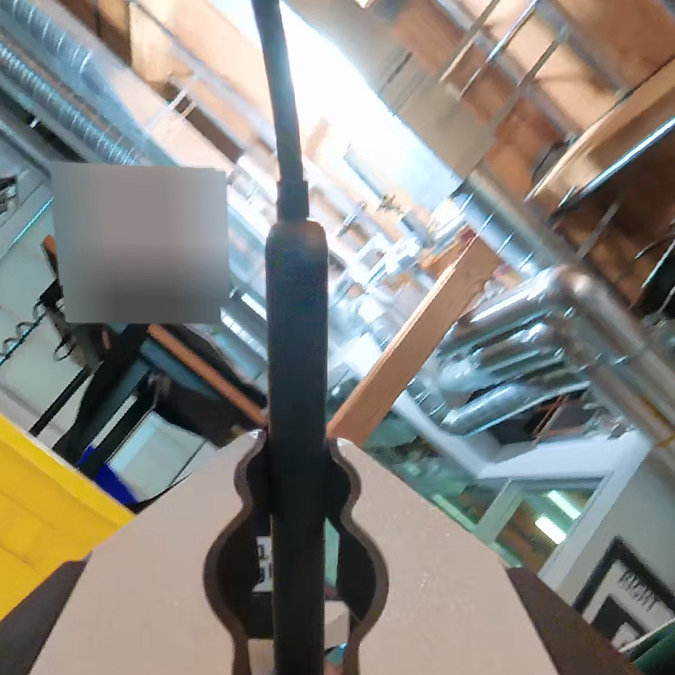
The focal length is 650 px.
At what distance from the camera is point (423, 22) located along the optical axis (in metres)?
3.652

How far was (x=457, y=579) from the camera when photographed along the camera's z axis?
8.7 cm

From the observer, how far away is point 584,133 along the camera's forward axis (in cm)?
347.9

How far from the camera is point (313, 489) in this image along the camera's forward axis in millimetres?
124

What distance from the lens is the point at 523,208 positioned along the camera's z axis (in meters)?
3.097

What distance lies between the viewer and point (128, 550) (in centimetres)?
9.1

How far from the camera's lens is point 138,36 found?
4899 millimetres

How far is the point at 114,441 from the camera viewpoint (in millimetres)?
2706

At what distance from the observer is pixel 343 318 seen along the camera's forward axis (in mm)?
4917
